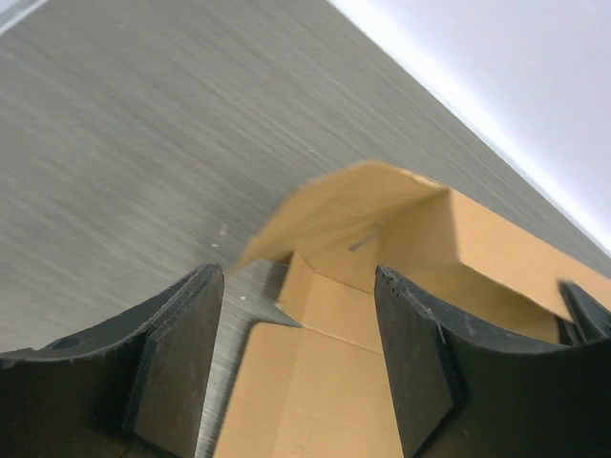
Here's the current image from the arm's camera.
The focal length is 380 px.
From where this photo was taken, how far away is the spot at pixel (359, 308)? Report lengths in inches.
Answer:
15.9 inches
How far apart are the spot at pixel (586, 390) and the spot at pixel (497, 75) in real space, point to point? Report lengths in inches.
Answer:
23.7 inches
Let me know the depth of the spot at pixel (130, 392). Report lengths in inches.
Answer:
2.8 inches
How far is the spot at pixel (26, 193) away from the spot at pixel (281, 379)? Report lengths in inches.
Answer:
10.3 inches
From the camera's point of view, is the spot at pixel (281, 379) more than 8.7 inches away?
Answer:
yes
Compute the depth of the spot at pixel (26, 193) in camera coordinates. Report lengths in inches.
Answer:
11.3 inches
